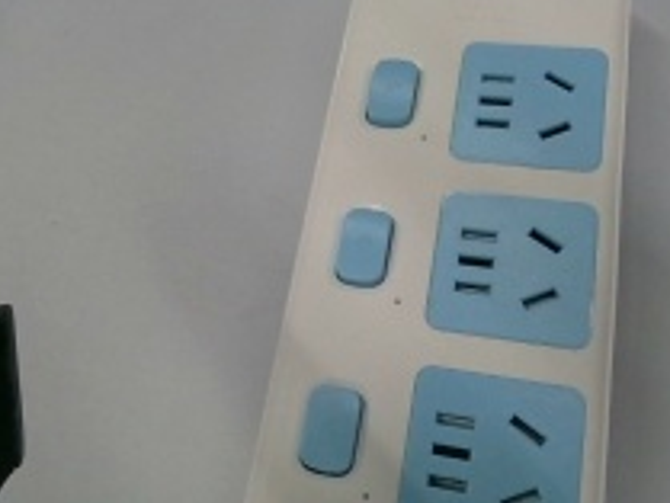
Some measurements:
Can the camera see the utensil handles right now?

No

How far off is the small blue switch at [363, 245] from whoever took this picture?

0.161 metres

